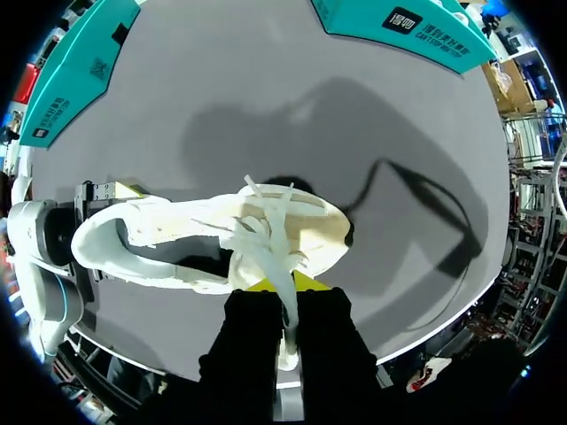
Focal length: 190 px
> Find the real distance, not the image one, between the spot at (141, 211) and the spot at (190, 181).
Around 7.1cm
> Give me the direct distance from the spot at (203, 249) to the spot at (327, 63).
Around 29.3cm
> Under 55cm from the camera, the spot at (382, 195)?
Yep
